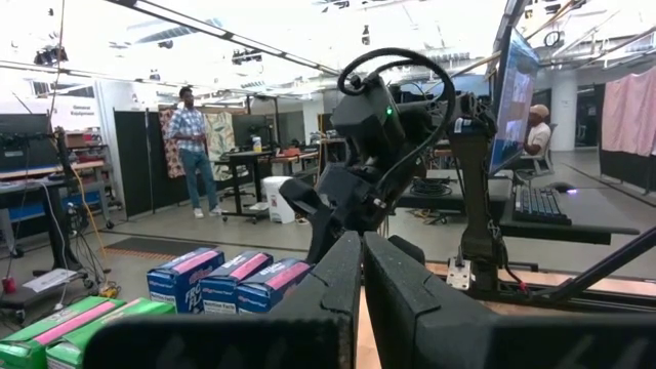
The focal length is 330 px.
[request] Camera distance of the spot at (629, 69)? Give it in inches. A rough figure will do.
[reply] About 201 in from the camera.
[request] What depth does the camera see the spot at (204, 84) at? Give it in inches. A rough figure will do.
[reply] 220 in or so.
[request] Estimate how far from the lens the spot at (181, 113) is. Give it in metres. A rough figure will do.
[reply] Approximately 4.48 m.
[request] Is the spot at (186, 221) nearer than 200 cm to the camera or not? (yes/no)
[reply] no
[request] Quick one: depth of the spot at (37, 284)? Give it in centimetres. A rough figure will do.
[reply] Close to 268 cm.
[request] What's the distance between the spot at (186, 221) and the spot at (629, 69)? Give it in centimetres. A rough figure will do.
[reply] The distance is about 715 cm.
